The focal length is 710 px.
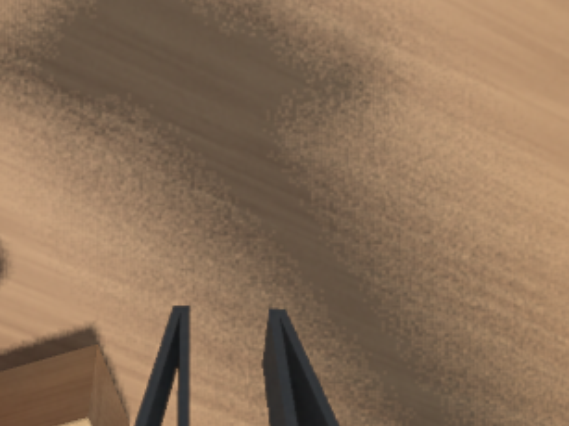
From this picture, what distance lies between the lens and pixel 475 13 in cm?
19.8

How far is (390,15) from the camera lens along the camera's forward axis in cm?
19.4

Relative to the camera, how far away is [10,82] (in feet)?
0.60

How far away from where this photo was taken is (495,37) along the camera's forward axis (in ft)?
0.66

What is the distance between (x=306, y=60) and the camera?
7.66 inches

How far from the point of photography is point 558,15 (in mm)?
202

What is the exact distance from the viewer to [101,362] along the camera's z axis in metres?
0.22

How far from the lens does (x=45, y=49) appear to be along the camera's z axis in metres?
0.18

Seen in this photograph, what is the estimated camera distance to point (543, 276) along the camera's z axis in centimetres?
23.5
